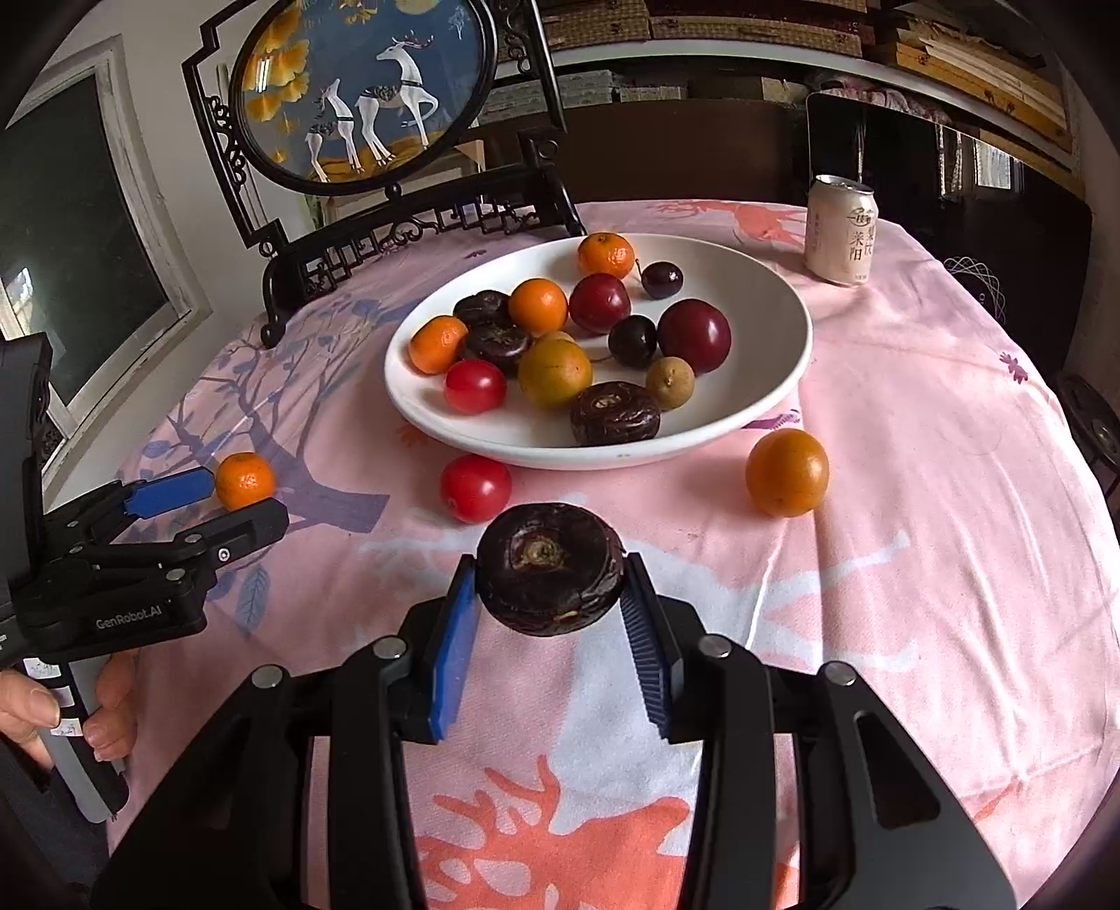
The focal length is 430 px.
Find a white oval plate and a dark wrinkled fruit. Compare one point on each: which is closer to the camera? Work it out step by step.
White oval plate: pixel (771, 330), depth ≈ 22.3 cm
Dark wrinkled fruit: pixel (550, 561), depth ≈ 11.1 cm
Depths: 11.1 < 22.3
Closer to the camera: dark wrinkled fruit
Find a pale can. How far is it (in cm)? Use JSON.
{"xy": [841, 222], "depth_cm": 25.1}
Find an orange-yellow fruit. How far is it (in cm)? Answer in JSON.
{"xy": [787, 465], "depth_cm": 15.0}
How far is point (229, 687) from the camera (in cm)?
14.5
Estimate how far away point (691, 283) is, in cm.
29.0
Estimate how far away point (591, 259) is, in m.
0.302
